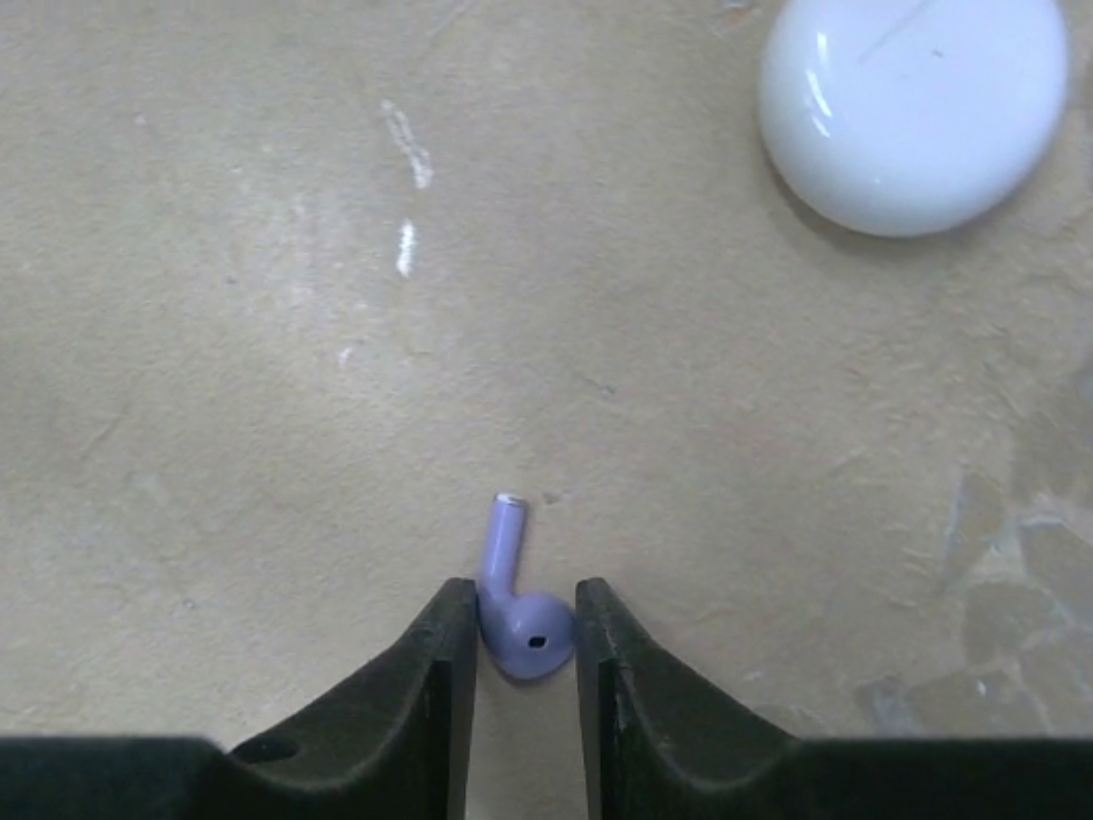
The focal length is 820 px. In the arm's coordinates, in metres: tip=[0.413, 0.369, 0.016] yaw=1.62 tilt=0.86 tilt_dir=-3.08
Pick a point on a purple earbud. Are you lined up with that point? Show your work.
Purple earbud: at (526, 634)
Where the gripper would land if lowered vertically: (527, 594)
Offset right in the picture ≈ 0.000 m
Offset up in the picture ≈ -0.007 m
Picture right, in the arm's axes = (cos(yaw), sin(yaw)) = (cos(1.62), sin(1.62)) = (-0.049, 0.999)
Picture up, in the arm's axes = (-sin(yaw), cos(yaw)) = (-0.999, -0.049)
Move = offset right × picture right + offset up × picture up = 0.000 × (-0.049, 0.999) + (-0.007) × (-0.999, -0.049) = (0.007, 0.000) m
New position = tip + move = (0.413, 0.369) + (0.007, 0.000) = (0.420, 0.369) m
Length of the move = √(0.007² + 0.000²) = 0.007 m
Lined up (within 0.02 m)? 0.007 < 0.02, so yes
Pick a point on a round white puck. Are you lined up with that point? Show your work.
Round white puck: at (911, 100)
Where the gripper would land if lowered vertically: (527, 594)
Offset right in the picture ≈ 0.062 m
Offset up in the picture ≈ 0.081 m
Picture right, in the arm's axes = (cos(yaw), sin(yaw)) = (cos(1.62), sin(1.62)) = (-0.049, 0.999)
Picture up, in the arm's axes = (-sin(yaw), cos(yaw)) = (-0.999, -0.049)
Move = offset right × picture right + offset up × picture up = 0.062 × (-0.049, 0.999) + 0.081 × (-0.999, -0.049) = (-0.084, 0.058) m
New position = tip + move = (0.413, 0.369) + (-0.084, 0.058) = (0.329, 0.427) m
Length of the move = √((-0.084)² + 0.058²) = 0.102 m
Lined up (within 0.02 m)? 0.102 ≥ 0.02, so no
